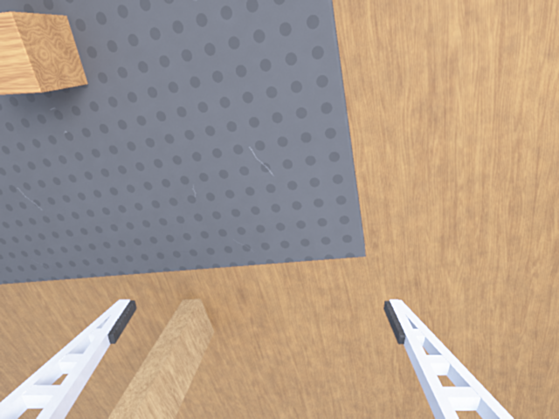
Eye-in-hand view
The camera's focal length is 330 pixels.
> In this picture, how far from the camera is the spot at (364,270)?
Estimated at 56.2 inches.
> distance from camera to the spot at (360,279)?
It's about 57.3 inches away.
> Need depth of the spot at (472,167) from the camera.
Depth: 45.4 inches.
> The spot at (138,261) or the cube at (37,54), farther from camera?
The spot at (138,261) lies farther out.
> Can you tell if the spot at (429,89) is more than 20 inches away from the camera?
yes
> Measure the spot at (147,408) to the cube at (37,54), straight line.
They're about 52.5 inches apart.
